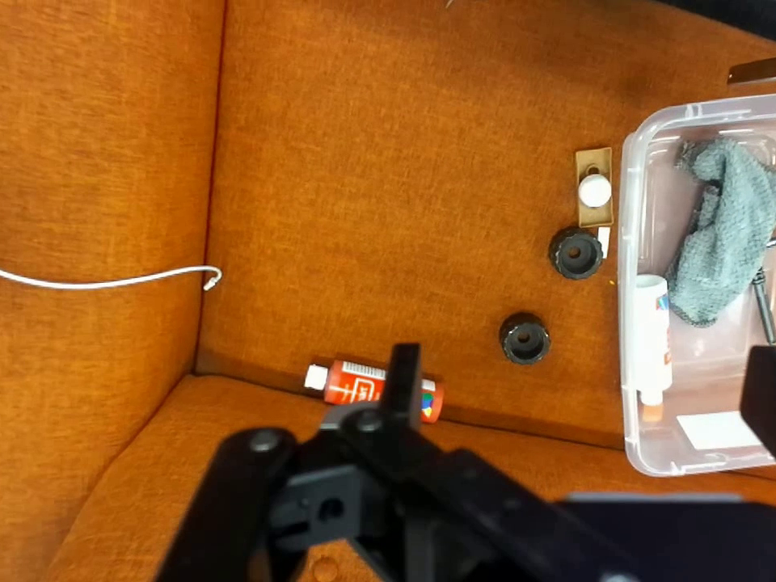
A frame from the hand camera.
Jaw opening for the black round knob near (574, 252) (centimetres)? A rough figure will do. Around 6 cm
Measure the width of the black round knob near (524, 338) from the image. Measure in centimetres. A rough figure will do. Around 6 cm
